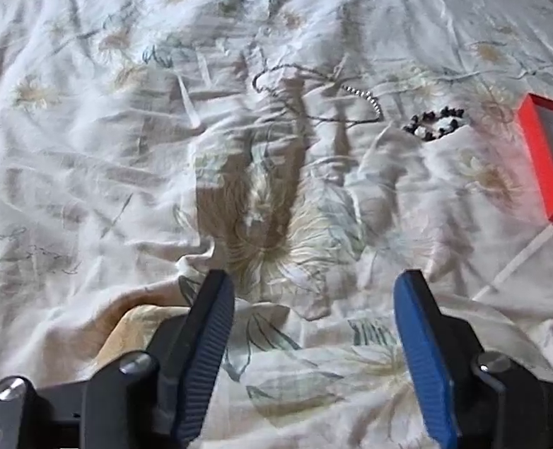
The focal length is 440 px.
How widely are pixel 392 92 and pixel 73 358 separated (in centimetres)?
47.4

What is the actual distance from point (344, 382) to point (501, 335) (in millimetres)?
148

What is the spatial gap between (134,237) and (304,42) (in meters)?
0.374

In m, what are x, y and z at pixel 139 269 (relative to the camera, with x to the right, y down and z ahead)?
(-0.101, 0.034, 0.309)

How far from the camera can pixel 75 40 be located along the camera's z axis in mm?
545

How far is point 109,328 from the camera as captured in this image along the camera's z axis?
27.7 cm

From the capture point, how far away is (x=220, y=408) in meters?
0.245

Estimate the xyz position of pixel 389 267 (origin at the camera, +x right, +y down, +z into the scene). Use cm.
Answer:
(9.5, 3.8, 35.7)

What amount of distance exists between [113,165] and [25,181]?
0.090 meters

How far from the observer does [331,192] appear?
41.4cm

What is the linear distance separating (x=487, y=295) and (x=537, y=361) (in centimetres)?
7.8

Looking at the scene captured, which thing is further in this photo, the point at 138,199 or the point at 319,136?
the point at 319,136

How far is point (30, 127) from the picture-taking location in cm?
40.8

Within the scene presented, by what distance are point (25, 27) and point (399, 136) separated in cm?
60.4

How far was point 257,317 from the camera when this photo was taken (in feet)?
1.003

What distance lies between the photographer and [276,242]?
0.374m

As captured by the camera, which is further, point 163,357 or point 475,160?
point 475,160

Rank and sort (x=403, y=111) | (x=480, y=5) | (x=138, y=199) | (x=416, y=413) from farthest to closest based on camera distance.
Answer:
(x=480, y=5) > (x=403, y=111) > (x=138, y=199) > (x=416, y=413)

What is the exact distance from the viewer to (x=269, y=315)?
1.020 feet

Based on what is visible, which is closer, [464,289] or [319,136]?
[464,289]

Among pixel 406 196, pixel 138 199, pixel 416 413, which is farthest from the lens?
pixel 406 196

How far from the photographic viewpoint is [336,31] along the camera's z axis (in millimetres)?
593

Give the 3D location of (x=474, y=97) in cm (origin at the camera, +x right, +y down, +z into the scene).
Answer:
(27.9, -17.4, 54.9)
